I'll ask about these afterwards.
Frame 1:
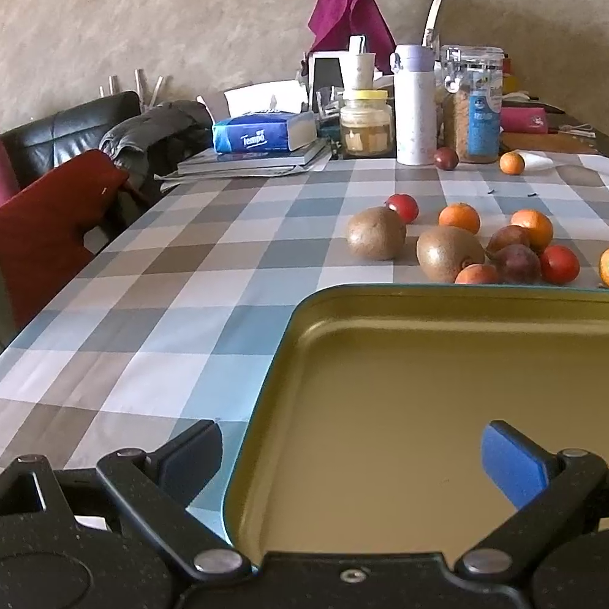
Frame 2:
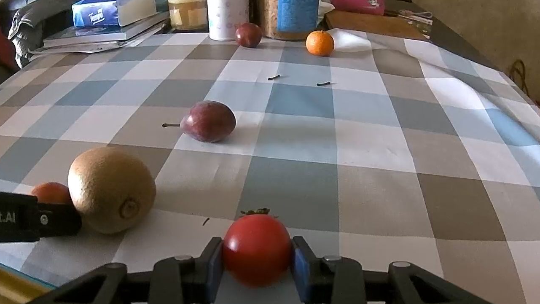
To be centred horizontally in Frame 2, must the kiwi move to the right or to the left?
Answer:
Right
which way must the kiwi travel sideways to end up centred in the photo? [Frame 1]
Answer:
Left
